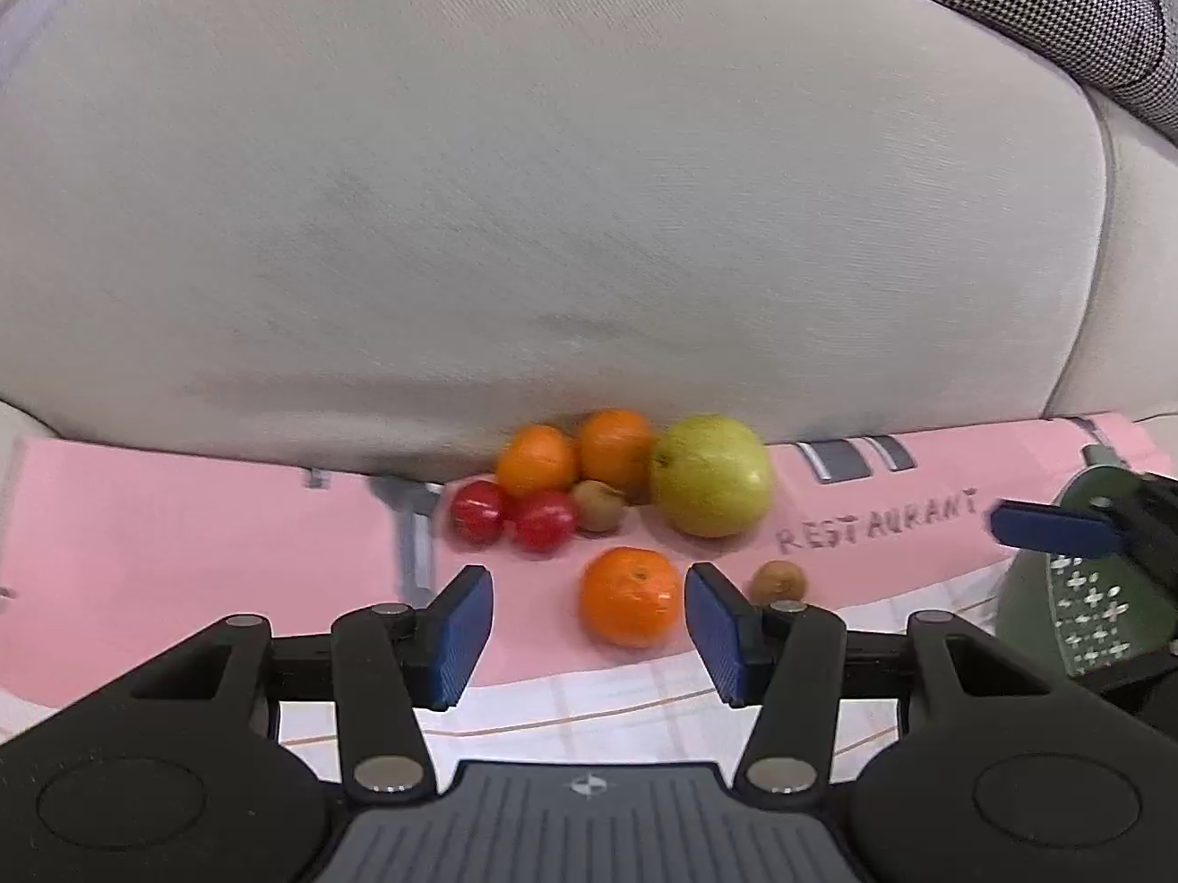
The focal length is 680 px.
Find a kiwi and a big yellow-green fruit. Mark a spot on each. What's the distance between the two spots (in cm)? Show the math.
Kiwi: at (598, 506), depth ≈ 32.7 cm
Big yellow-green fruit: at (709, 475), depth ≈ 31.4 cm
Gap across the image ≈ 5.4 cm
Depth gap = 32.7 − 31.4 = 1.3 cm
Distance = √(gap across the image² + depth gap²) = √(5.4² + 1.3²) = 5.6 cm
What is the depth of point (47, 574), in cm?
22.5
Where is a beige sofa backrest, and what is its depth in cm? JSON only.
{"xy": [494, 181], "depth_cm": 29.0}
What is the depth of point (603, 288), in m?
0.33
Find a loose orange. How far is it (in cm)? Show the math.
Pixel: (628, 598)
Opposite edges: (628, 650), (631, 547)
Apparent size = √((631 − 628)² + (650 − 547)²) = 103 px
Physical size ≈ 4.5 cm
Distance from the camera = focal length × physical size ÷ apparent size = 680 × 4.5 ÷ 103 = 29.7 cm
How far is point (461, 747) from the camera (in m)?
0.24
